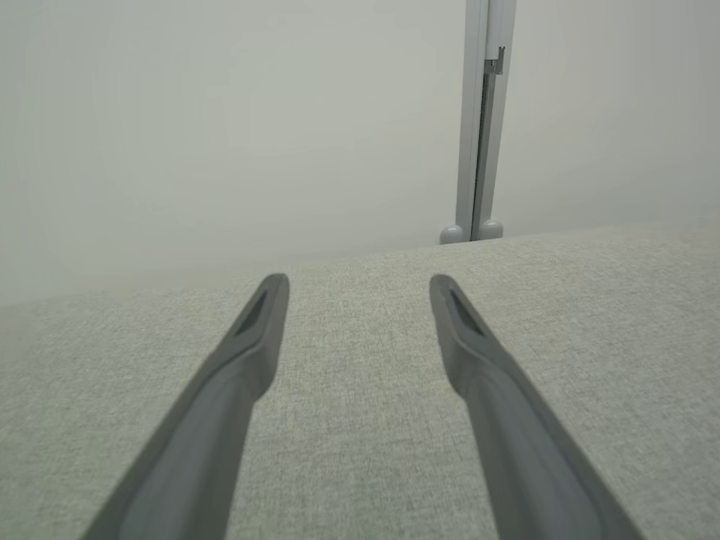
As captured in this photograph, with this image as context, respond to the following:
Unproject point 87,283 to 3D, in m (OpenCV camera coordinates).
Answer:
(-0.441, 0.023, 0.600)

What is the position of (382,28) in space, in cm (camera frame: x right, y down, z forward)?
(2.8, -30.4, 44.7)

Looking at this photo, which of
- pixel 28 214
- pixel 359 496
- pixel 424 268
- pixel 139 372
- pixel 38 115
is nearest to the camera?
pixel 359 496

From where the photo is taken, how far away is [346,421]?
0.546 ft

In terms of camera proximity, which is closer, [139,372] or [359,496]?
[359,496]

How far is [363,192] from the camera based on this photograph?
55.8cm

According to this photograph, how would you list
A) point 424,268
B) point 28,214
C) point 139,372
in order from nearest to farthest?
point 139,372
point 424,268
point 28,214

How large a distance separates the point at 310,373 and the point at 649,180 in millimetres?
685

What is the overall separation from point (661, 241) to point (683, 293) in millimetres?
88

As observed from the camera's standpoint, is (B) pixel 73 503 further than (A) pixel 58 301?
No

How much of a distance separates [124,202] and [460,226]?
516 millimetres

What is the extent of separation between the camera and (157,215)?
553 millimetres

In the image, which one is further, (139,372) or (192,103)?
(192,103)

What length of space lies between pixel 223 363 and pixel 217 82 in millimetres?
494

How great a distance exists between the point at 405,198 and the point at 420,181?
0.114 feet

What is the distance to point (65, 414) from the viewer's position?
189 mm

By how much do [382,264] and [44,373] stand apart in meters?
0.231

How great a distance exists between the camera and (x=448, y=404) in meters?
0.167

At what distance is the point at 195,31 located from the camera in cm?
43.4

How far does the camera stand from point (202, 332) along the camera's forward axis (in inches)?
9.41

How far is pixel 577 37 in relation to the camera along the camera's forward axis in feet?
1.543

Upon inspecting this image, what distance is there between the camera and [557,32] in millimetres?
466

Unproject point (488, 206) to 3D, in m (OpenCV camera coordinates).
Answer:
(0.212, -0.104, 0.593)
